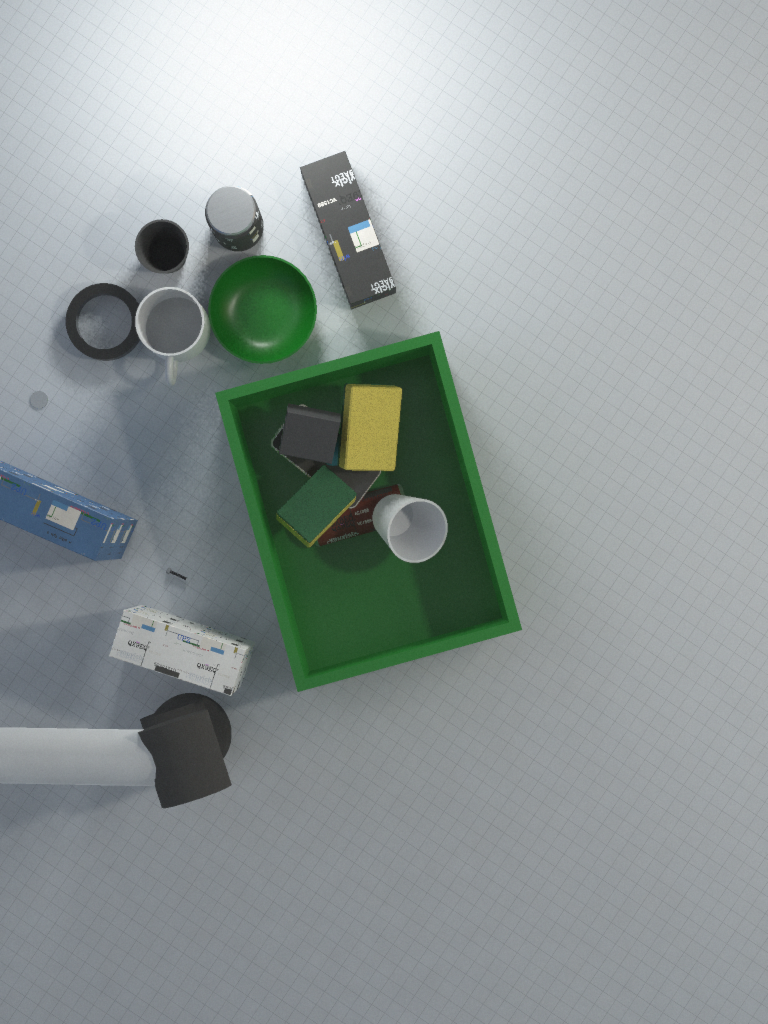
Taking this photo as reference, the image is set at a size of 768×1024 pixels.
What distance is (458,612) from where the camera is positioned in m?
2.983

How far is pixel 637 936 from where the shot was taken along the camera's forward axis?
9.780ft

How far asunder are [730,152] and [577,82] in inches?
9.06

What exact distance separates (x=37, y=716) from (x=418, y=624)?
21.04 inches

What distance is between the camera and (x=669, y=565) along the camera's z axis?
298.7cm

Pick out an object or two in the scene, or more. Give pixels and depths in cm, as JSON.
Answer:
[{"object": "sponge", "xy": [316, 506], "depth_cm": 286.5}, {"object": "jar", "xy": [234, 218], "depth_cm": 284.2}]

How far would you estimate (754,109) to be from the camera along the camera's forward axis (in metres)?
2.994

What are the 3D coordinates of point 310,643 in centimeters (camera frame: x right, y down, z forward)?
(-10.0, 17.9, 298.3)

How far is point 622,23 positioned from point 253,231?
1.942ft

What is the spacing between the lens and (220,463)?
2989mm

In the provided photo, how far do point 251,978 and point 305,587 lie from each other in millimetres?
537

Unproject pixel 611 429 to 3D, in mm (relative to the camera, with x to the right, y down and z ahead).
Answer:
(311, -113, 2989)

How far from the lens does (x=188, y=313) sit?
2987 millimetres

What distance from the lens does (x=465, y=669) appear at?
2.985m

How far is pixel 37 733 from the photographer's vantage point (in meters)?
2.555
